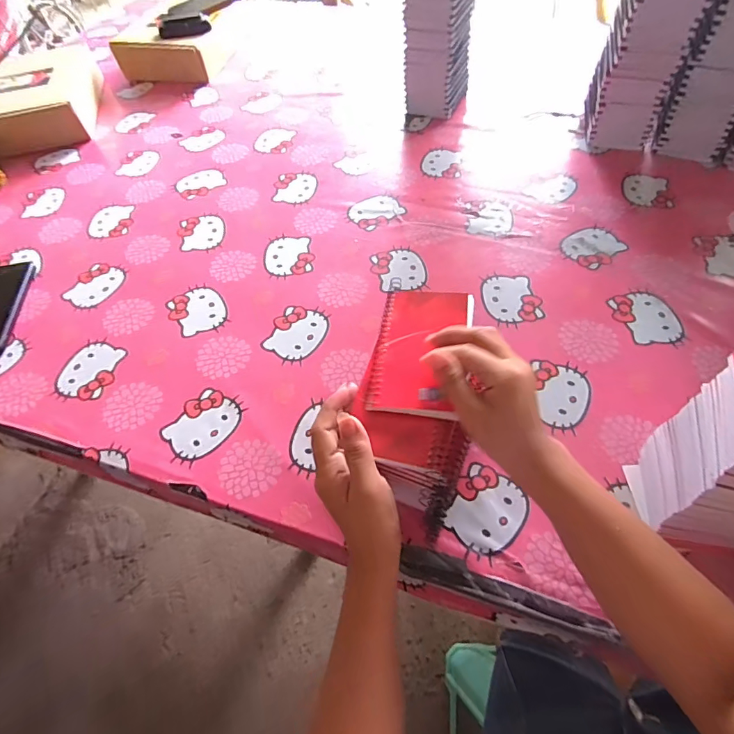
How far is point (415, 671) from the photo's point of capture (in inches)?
42.06

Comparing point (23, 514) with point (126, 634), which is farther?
point (23, 514)

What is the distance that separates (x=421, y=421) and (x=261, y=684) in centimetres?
109.0

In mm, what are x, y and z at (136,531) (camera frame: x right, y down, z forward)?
(-655, 466, 1333)

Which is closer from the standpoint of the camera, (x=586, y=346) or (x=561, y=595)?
(x=561, y=595)

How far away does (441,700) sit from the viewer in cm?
104.4

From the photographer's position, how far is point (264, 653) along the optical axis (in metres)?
1.16

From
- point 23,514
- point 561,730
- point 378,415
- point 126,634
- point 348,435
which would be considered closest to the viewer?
point 348,435

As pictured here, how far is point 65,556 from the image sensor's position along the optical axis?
1326 millimetres

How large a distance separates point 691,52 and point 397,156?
1.469ft

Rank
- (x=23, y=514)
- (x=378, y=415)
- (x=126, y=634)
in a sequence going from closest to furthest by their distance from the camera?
(x=378, y=415), (x=126, y=634), (x=23, y=514)

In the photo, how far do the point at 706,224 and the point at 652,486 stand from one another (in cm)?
43.2

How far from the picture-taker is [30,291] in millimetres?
656

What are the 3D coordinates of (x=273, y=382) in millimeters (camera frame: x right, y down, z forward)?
(-110, 17, 530)

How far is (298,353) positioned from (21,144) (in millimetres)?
742

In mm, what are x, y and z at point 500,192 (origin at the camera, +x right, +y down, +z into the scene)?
(212, -277, 668)

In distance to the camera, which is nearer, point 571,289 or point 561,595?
point 561,595

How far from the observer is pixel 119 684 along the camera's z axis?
116.9 centimetres

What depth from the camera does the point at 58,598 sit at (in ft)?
4.12

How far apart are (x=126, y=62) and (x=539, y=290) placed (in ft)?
3.34

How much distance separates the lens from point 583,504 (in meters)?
0.32

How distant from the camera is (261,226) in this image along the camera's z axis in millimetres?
683

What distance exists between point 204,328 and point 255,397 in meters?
0.14
